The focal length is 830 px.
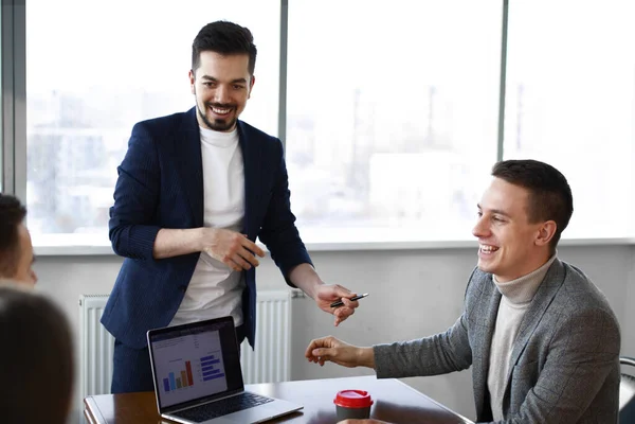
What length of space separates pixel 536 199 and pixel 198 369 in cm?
100

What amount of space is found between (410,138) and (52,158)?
1688 millimetres

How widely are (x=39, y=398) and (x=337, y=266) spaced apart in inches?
124

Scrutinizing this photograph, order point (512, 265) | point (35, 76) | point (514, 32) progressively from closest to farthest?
point (512, 265) → point (35, 76) → point (514, 32)

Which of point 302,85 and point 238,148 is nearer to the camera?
point 238,148

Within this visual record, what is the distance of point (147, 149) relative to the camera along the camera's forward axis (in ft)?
8.02

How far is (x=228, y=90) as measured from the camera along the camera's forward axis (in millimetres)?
2426

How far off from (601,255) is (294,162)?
67.5 inches

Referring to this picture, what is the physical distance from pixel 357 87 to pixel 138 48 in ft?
3.43

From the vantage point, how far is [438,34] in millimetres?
4113

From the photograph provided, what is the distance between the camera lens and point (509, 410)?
7.16 ft

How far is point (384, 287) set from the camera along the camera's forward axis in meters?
4.00

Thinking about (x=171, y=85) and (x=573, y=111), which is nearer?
(x=171, y=85)

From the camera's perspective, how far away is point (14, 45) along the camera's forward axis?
3426 millimetres

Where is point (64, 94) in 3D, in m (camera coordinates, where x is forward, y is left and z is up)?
(3.53, 1.07, 0.49)

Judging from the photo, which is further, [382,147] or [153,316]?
[382,147]

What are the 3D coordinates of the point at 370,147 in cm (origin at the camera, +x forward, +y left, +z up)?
(404, -26, 31)

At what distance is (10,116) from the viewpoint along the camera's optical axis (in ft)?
11.3

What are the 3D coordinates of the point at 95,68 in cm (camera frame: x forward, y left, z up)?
(355, 94, 61)

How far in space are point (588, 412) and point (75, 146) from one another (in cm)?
239

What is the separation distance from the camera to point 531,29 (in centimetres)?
426

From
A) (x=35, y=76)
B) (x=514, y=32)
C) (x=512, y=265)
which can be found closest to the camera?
(x=512, y=265)

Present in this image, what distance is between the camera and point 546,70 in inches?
170
